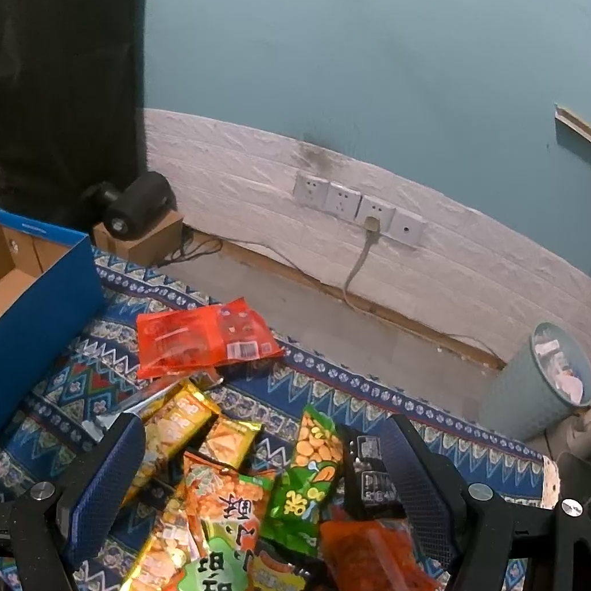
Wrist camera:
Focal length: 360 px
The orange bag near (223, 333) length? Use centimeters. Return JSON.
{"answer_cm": 14.1}

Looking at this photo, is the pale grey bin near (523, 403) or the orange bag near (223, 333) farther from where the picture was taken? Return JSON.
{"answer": "pale grey bin"}

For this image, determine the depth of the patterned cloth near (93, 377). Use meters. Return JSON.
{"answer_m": 0.349}

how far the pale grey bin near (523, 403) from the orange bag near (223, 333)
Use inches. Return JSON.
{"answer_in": 28.5}

